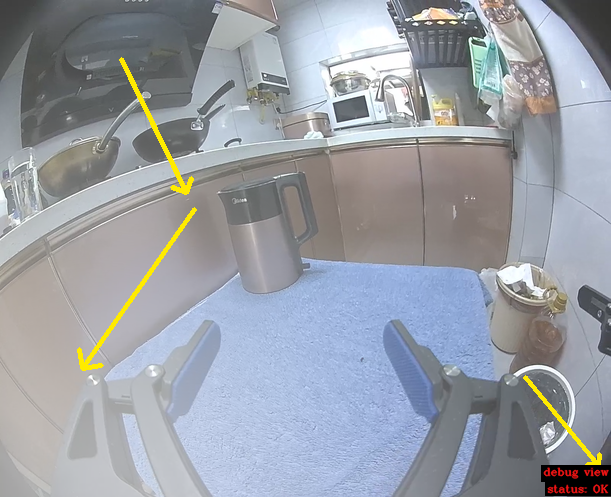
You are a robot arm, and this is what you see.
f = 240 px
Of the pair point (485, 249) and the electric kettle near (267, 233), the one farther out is point (485, 249).
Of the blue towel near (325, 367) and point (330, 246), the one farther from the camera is point (330, 246).
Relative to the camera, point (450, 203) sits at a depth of 34.7 inches.
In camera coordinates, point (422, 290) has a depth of 15.8 inches.
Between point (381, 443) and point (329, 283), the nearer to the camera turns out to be point (381, 443).
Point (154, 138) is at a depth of 23.3 inches.
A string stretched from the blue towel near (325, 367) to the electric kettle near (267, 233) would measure 11.4 inches.
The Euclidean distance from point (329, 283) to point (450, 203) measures 30.4 inches.
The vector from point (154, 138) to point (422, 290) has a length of 34.4 inches.
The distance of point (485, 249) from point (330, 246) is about 30.8 inches.
